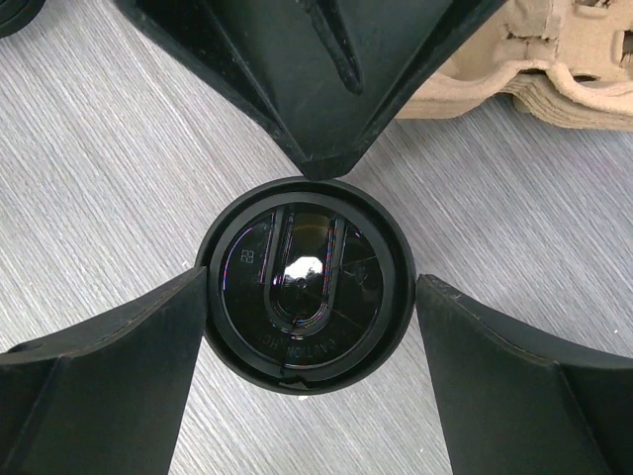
**Question:** tcp to the black sip lid seen at 309,259 along the approach axis, how far
**Answer:** Approximately 5 millimetres.

